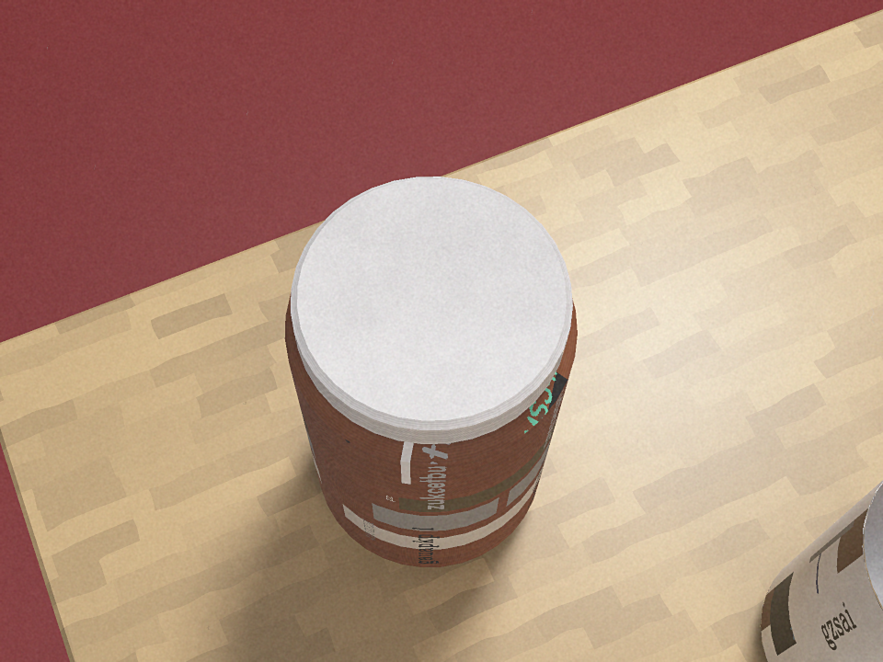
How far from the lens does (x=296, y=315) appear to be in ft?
1.096

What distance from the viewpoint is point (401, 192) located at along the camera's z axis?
1.149 ft

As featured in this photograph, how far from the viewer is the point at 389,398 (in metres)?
0.324

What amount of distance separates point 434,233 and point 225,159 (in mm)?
1196

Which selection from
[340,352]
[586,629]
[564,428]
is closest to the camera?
[340,352]

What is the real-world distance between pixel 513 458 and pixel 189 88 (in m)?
1.277

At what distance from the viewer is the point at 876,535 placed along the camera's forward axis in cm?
33.7

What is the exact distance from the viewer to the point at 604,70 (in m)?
1.560

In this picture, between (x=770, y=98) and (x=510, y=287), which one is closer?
(x=510, y=287)

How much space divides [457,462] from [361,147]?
120.2 cm

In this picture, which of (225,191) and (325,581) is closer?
(325,581)

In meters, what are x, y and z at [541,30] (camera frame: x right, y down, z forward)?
(0.129, -0.389, 1.585)

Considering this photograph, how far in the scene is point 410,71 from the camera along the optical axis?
61.24 inches

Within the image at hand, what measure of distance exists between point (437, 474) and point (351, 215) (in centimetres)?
7.7

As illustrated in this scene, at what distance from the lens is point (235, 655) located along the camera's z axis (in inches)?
17.27

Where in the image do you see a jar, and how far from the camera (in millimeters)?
[430, 364], 328 millimeters

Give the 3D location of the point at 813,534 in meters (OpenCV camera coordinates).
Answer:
(0.140, 0.077, 0.460)

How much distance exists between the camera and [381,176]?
4.891 feet
